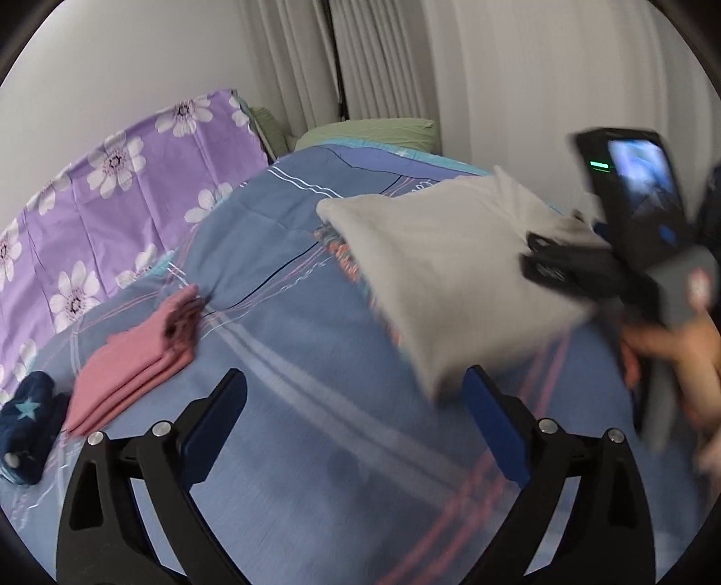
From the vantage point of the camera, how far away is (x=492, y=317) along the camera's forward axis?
150mm

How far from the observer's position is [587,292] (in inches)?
5.41

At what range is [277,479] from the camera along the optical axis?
12.2 centimetres

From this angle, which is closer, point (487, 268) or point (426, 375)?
point (426, 375)

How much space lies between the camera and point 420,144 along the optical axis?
0.62m

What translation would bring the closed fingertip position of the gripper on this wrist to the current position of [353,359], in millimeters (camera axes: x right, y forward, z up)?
(-2, 46, -9)

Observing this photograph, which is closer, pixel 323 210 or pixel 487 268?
pixel 487 268

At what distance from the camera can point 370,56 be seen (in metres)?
0.66

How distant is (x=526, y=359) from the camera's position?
0.478 feet

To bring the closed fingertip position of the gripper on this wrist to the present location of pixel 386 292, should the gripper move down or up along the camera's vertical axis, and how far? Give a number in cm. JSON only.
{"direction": "up", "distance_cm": 3.5}

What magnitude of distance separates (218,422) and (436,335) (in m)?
0.11

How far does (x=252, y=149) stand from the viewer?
2.891ft

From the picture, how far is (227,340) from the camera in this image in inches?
9.06

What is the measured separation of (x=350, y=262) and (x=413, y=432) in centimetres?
15.2

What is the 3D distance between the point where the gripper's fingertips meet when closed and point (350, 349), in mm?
54

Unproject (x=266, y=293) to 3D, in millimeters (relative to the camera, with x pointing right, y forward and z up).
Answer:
(-107, 316, 0)

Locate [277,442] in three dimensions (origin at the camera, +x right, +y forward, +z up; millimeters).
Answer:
(-47, 142, -88)

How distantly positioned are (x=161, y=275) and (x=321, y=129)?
722 millimetres

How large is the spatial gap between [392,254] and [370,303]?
4.0 cm

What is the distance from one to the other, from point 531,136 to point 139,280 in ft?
3.54

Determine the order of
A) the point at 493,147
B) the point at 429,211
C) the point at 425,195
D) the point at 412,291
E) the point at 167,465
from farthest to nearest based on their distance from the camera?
the point at 493,147 → the point at 425,195 → the point at 429,211 → the point at 412,291 → the point at 167,465

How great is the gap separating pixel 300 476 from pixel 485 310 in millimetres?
142

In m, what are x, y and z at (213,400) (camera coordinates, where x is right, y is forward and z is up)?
(-0.050, 0.081, -0.037)

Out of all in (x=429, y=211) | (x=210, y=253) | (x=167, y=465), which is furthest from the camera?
(x=210, y=253)

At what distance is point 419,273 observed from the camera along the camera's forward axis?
0.574 feet

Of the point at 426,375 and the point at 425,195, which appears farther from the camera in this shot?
the point at 425,195

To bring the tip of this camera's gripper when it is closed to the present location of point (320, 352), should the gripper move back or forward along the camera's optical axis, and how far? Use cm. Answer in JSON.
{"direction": "forward", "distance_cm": 5.9}
